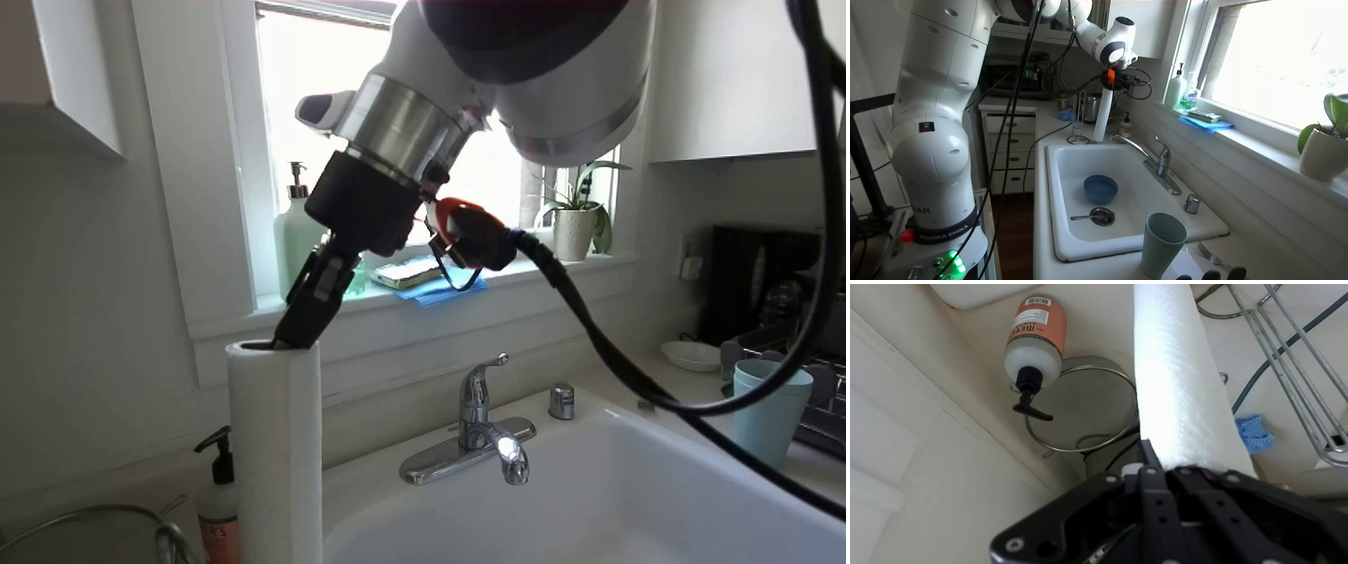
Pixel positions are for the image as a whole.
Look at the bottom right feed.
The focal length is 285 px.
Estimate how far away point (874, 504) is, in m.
0.272
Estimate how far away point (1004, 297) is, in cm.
36.2
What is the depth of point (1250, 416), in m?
0.569
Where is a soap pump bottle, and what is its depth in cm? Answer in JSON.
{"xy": [1048, 330], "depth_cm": 31.9}
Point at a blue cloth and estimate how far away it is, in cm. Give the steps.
Location: (1257, 433)
Endpoints: (1247, 416), (1264, 450)
Apparent size = sqrt((1264 - 1247)^2 + (450 - 416)^2) = 38 px
True size ≈ 7.3 cm
Distance from the camera = focal length * true size / apparent size = 285 * 7.3 / 38 = 54.8 cm
